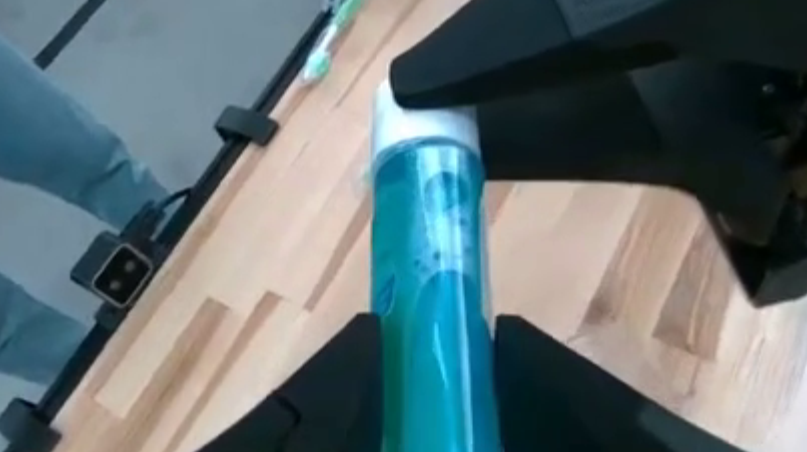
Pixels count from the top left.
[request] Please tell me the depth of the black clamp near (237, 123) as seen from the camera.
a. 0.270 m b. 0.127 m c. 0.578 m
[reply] c
